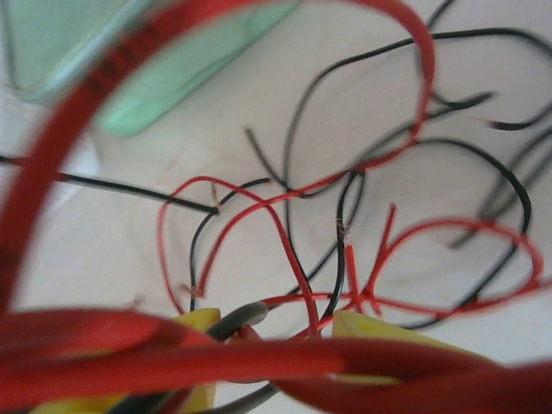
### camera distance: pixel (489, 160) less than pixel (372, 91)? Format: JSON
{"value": true}

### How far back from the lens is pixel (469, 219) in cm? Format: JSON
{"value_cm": 17.3}

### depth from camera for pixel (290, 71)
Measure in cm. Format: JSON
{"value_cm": 24.1}

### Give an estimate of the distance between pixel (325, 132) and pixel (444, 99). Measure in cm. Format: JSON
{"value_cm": 7.1}

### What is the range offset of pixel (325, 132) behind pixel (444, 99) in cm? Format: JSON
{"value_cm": 3.2}

